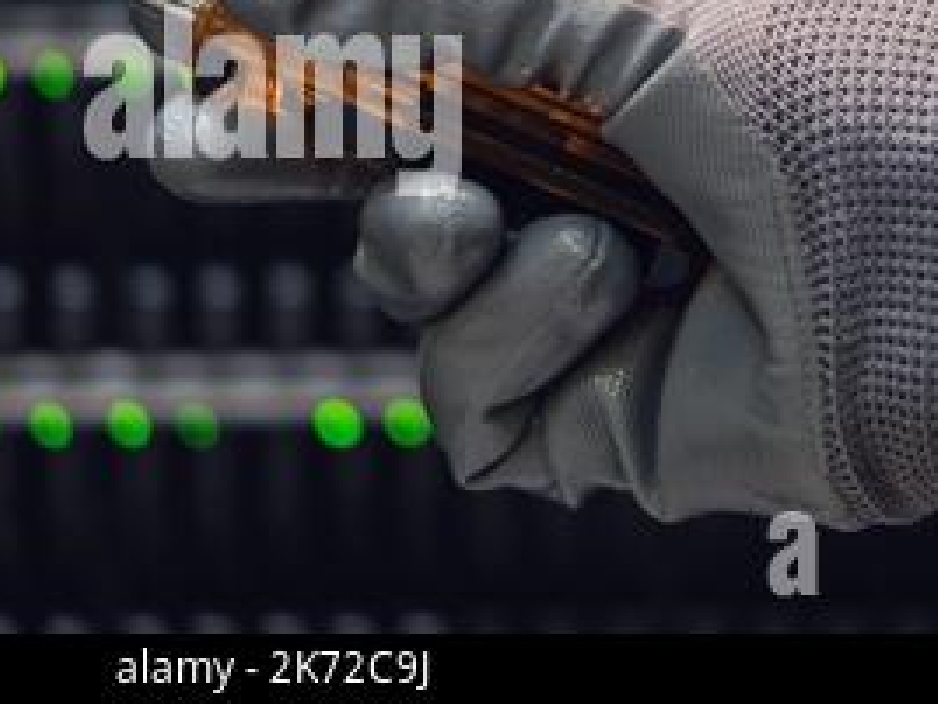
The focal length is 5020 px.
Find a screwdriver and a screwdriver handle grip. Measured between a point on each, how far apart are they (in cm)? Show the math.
Screwdriver: pixel (488, 106), depth ≈ 78.5 cm
Screwdriver handle grip: pixel (488, 131), depth ≈ 78.5 cm
Difference across the image ≈ 0.4 cm
Depth difference = 78.5 − 78.5 = 0.0 cm
Distance = √(difference across the image² + depth difference²) = √(0.4² + 0.0²) = 0.4 cm
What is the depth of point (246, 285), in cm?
102.8
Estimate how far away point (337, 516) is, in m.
1.031
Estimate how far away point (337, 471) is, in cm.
103.0
